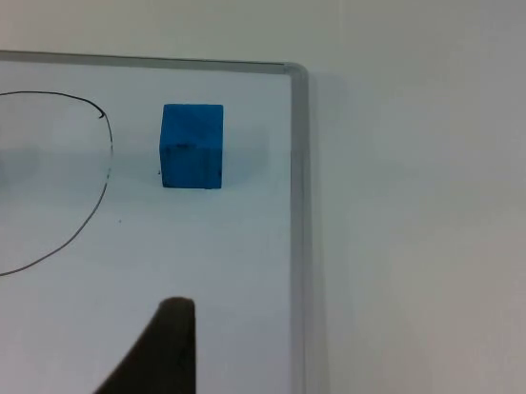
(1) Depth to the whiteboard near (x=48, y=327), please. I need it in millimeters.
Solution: 395 millimeters, roughly.
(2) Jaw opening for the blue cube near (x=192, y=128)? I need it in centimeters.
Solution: I'd estimate 4.8 centimeters.
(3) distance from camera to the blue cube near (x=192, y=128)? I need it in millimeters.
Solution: Estimated at 450 millimeters.
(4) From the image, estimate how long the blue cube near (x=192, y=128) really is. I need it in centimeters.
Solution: That's around 6.7 centimeters.
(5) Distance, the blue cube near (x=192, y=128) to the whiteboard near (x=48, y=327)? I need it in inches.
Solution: Just about 7.0 inches.
